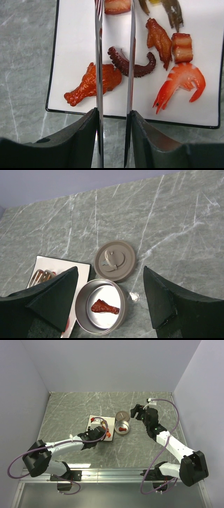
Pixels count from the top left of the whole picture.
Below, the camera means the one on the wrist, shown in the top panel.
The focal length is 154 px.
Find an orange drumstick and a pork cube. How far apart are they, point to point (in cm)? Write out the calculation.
Orange drumstick: pixel (84, 88), depth ~ 18.0 cm
Pork cube: pixel (181, 47), depth ~ 17.8 cm
Difference in the image plane ~ 12.4 cm
Depth difference = 18.0 - 17.8 = 0.2 cm
Distance = sqrt(difference in the image plane**2 + depth difference**2) = sqrt(12.4**2 + 0.2**2) = 12.4 cm
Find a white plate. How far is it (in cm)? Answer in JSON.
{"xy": [74, 39], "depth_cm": 19.8}
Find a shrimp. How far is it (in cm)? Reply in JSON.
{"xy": [179, 84], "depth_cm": 18.5}
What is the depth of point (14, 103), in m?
0.219
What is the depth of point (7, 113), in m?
0.220
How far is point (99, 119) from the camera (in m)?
0.152
